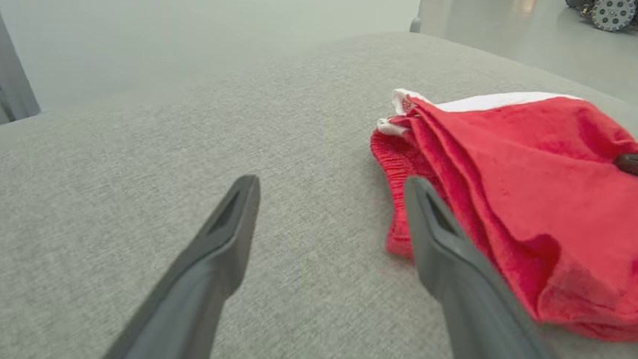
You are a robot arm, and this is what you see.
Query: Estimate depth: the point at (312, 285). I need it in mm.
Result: 163
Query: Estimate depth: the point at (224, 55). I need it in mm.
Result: 681
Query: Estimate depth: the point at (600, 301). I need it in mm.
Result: 146
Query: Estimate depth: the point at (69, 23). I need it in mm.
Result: 492
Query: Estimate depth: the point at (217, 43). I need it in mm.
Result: 658
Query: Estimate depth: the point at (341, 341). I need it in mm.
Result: 145
